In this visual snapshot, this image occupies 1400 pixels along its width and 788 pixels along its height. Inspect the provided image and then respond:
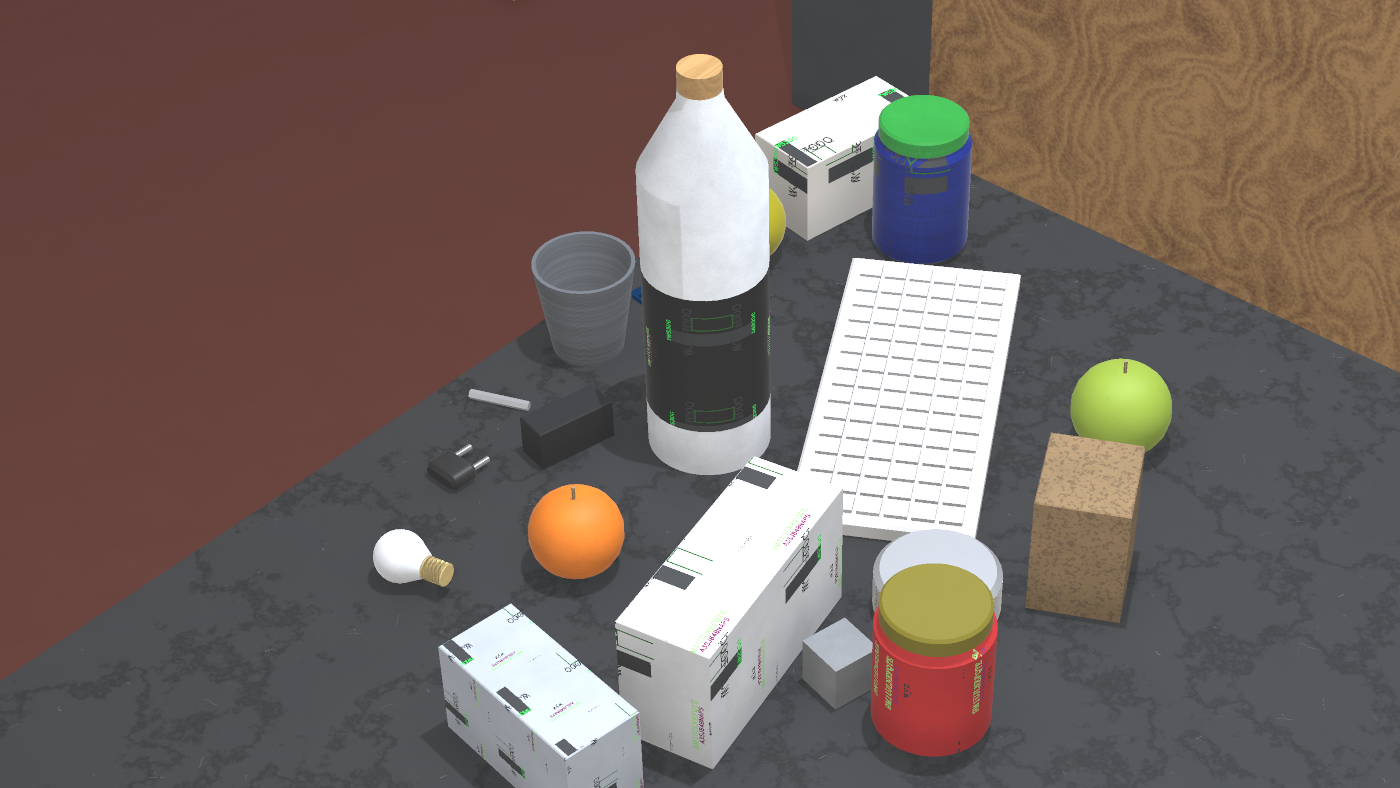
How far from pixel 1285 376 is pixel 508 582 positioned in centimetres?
59.4

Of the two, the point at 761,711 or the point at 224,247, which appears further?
the point at 224,247

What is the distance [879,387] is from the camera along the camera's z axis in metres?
1.833

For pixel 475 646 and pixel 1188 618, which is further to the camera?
pixel 1188 618

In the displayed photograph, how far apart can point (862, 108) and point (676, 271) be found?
1.295 feet

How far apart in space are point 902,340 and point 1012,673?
0.329m

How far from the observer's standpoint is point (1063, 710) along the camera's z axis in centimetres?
160.9

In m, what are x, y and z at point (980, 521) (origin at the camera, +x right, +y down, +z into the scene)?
(0.193, 0.088, 1.746)

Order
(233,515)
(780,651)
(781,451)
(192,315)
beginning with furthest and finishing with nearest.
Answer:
(192,315), (233,515), (781,451), (780,651)

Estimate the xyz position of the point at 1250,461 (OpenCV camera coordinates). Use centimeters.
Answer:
(38.8, 4.8, 178.7)

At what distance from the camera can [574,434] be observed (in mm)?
1798

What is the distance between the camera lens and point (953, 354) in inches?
73.24

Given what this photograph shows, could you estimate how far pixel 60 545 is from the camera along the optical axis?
9.308 ft

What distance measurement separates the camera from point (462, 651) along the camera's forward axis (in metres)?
1.559

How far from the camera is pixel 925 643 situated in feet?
4.973

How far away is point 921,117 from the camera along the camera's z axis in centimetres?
192.4

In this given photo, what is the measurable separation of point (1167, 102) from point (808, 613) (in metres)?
0.637
